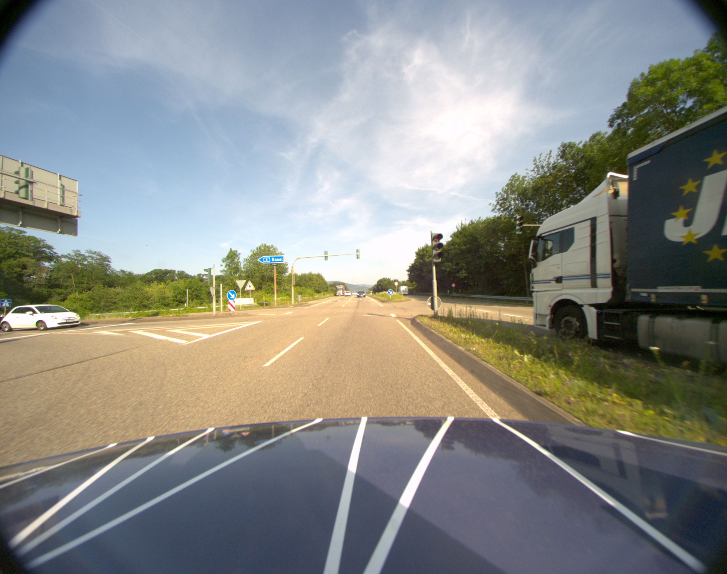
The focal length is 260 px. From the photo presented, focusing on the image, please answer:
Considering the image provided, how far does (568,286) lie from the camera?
6374 mm

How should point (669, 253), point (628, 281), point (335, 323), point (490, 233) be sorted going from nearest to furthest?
point (669, 253) < point (628, 281) < point (335, 323) < point (490, 233)

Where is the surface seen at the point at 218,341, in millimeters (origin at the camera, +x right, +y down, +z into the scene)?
(-5284, 1866, 9228)

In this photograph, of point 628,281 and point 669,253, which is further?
point 628,281

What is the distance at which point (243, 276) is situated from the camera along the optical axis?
48.4 meters

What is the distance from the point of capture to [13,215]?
523 inches

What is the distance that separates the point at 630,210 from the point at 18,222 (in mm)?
24901

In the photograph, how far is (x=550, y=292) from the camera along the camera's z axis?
23.0 feet

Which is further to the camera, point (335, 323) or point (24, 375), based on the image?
point (335, 323)

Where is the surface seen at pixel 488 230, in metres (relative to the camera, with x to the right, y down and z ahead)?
(18.03, -8.65, 37.19)

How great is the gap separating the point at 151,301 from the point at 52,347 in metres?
62.4

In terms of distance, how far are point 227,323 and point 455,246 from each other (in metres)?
41.1

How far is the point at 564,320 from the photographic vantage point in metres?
6.56

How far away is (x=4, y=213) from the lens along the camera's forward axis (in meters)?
13.0

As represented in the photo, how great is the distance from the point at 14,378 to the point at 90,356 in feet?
6.41

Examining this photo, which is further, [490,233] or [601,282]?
[490,233]

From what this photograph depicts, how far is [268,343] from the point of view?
8583 millimetres

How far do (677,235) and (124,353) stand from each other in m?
13.5

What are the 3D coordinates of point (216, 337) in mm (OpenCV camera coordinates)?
(-5820, 1880, 9994)

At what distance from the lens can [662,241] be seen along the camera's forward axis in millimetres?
4329

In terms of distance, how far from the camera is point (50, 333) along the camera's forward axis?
534 inches

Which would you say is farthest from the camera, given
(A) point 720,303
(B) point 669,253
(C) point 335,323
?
(C) point 335,323

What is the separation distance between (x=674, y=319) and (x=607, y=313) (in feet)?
3.10
